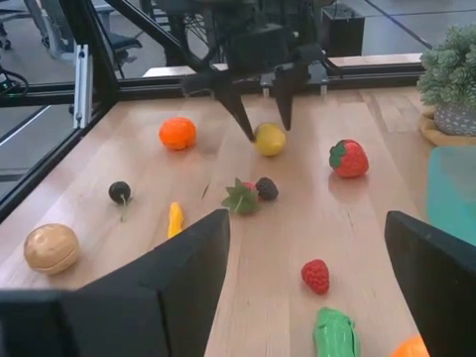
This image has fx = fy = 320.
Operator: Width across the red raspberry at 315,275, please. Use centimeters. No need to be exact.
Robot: 2 centimeters
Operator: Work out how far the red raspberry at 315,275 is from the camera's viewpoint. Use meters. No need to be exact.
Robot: 0.27 meters
